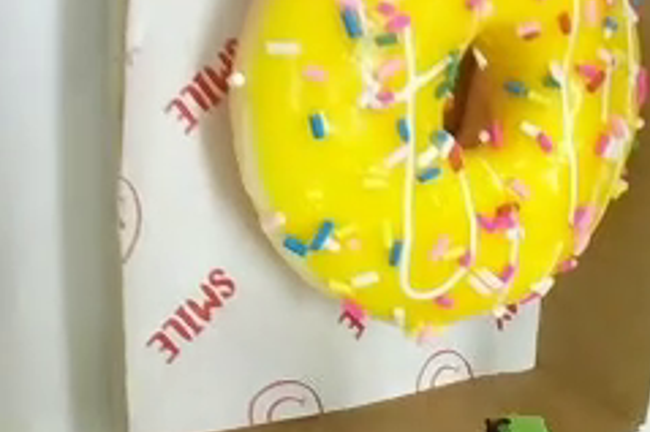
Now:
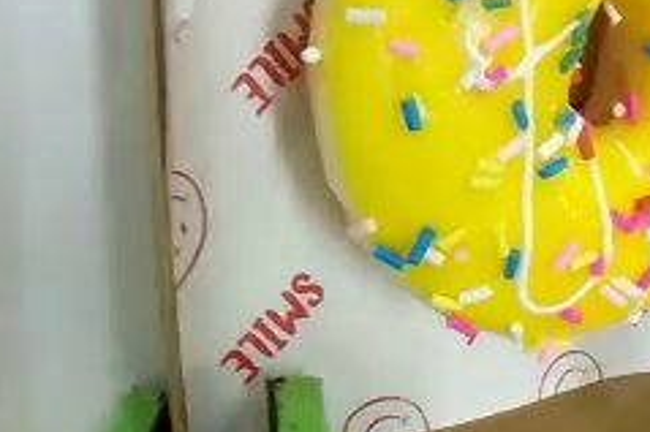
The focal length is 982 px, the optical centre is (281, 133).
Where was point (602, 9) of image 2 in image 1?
[471, 53]
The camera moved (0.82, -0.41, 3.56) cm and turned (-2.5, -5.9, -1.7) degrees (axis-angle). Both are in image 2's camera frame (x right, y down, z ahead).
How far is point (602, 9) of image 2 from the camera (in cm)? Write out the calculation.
Same point in image 1: (471, 53)
Lens distortion: too large to triangulate
Depth ≈ 14.7 cm
